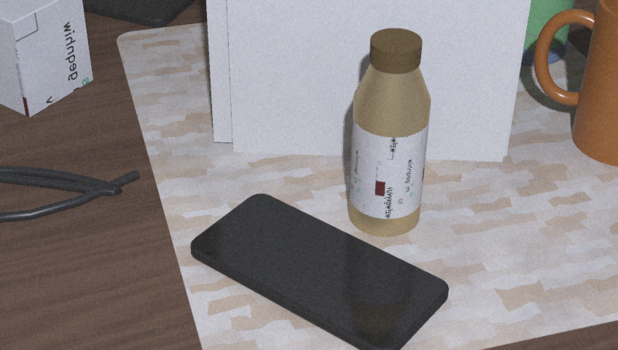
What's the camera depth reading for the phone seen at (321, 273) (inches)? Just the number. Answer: 23.3
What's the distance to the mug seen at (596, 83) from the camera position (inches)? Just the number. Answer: 26.6
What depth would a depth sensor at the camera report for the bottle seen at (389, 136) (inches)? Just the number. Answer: 23.1
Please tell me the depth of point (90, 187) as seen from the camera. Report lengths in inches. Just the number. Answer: 26.0
